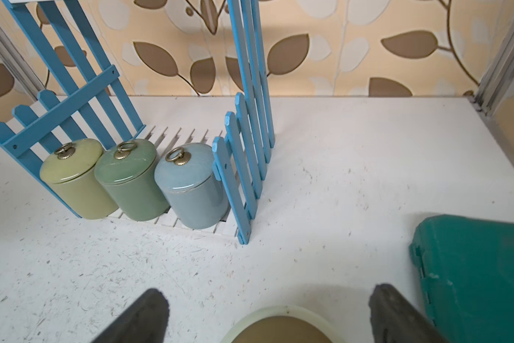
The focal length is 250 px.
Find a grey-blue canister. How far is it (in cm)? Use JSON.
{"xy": [193, 191], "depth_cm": 29.7}
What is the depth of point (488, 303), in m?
0.224
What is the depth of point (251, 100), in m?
0.329
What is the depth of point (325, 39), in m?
0.528
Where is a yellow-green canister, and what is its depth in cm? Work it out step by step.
Location: (69, 165)
Opposite edges: (66, 143), (85, 217)
Size in pixels = √((85 − 66)² + (217 − 143)²) = 76 px
Physical size ≈ 10.7 cm
Distance = focal length × physical size / size in pixels = 250 × 10.7 / 76 = 35.2 cm
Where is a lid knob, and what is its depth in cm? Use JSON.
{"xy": [178, 155], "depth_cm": 30.5}
